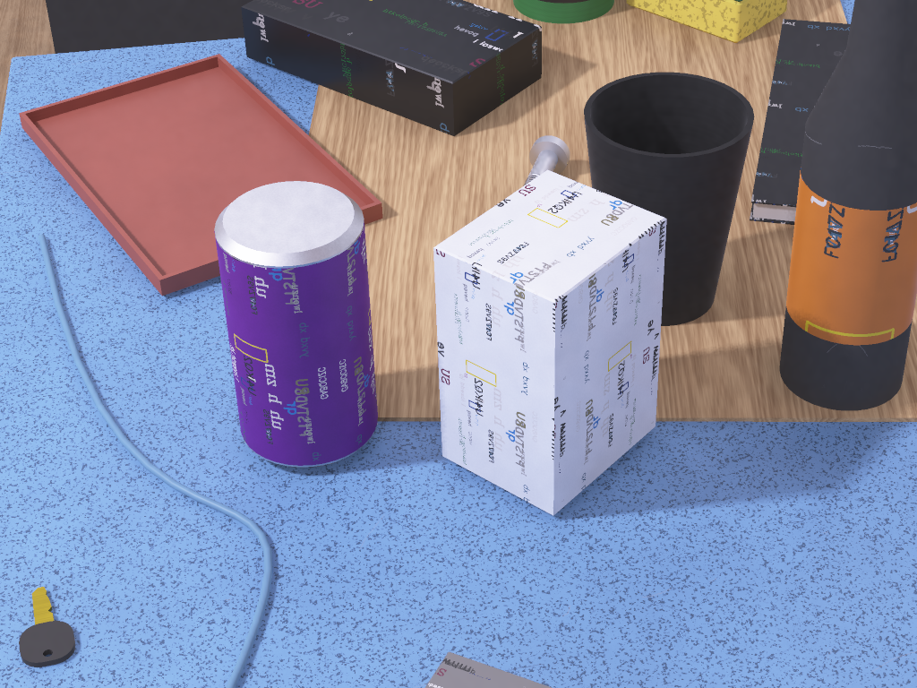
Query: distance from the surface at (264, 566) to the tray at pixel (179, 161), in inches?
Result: 13.7 inches.
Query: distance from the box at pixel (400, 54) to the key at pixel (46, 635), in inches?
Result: 18.3 inches.
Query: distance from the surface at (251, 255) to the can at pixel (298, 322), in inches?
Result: 1.5 inches.
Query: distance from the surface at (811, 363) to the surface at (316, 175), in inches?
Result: 13.0 inches.
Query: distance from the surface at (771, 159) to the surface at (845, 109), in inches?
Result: 9.6 inches.
